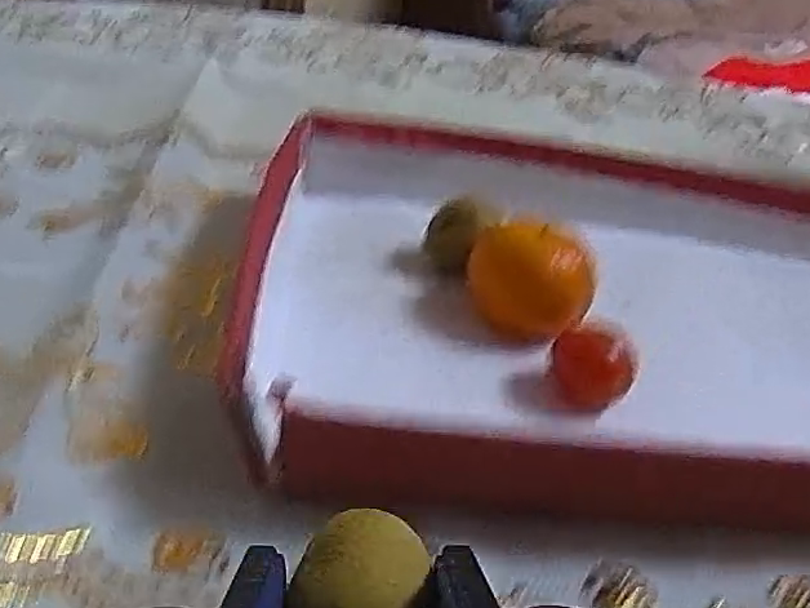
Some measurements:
Suppose the photo fades out column by column, beginning on the left. Is the shallow red-rimmed white box at (x=770, y=408) gone before the middle of the picture? no
If the picture stays fixed, which way must the frame move to put the red tomato at (x=592, y=362) in the centre, left or right? right
